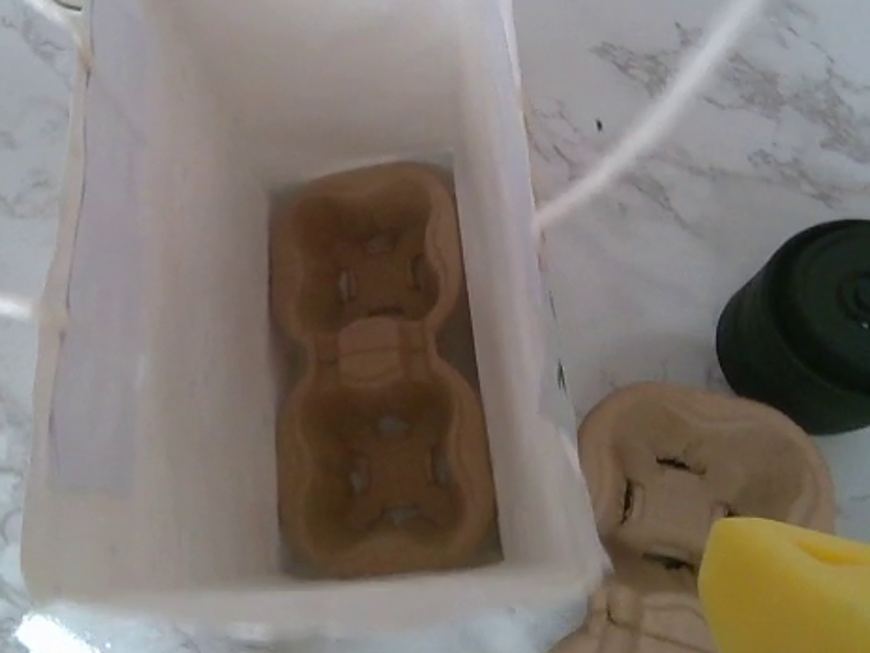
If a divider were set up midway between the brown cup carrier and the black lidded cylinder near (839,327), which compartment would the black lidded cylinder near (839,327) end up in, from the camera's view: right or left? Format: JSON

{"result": "right"}

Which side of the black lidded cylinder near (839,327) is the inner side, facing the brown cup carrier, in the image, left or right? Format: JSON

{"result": "left"}

